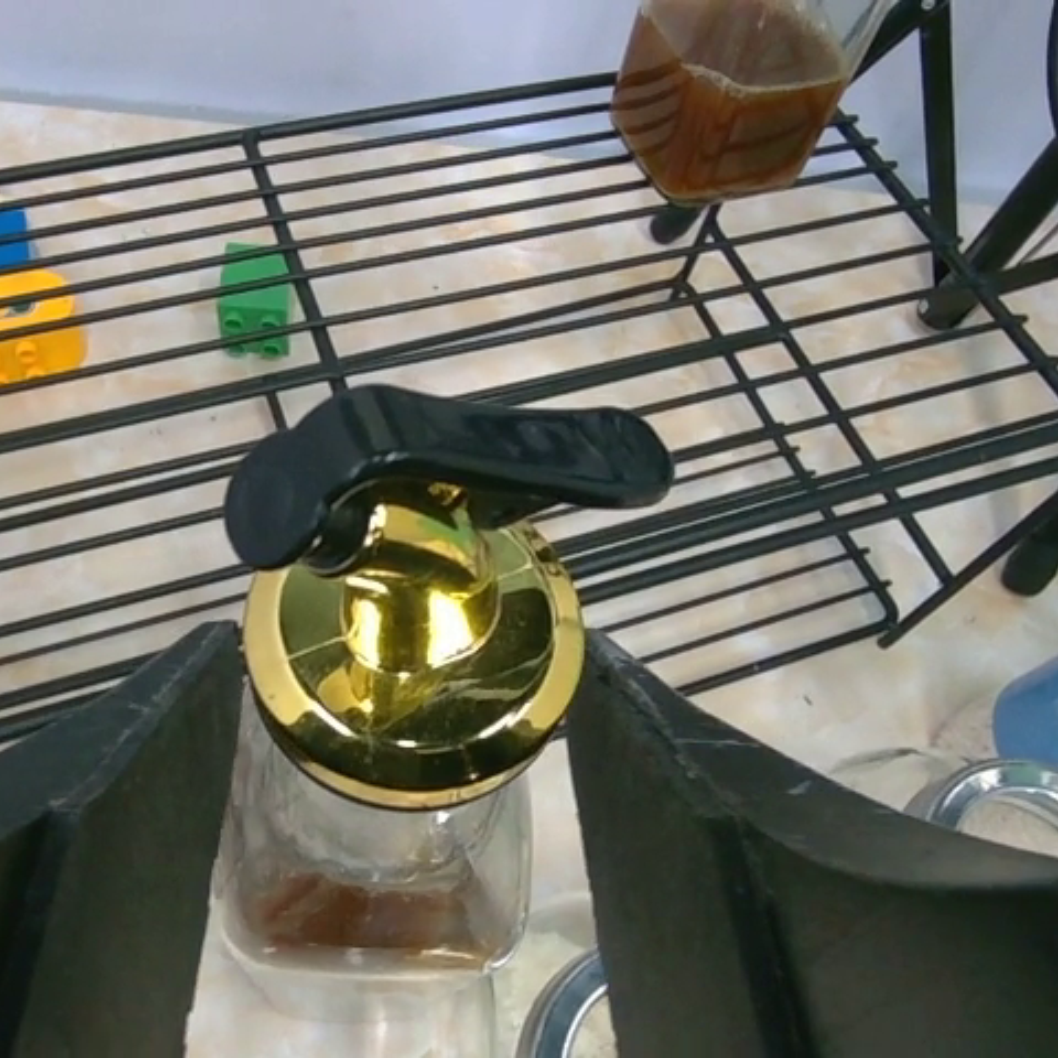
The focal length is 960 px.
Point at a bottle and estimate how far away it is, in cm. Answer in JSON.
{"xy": [739, 67], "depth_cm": 27.7}
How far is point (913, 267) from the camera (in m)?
0.503
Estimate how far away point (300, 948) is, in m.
0.145
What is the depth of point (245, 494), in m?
0.070
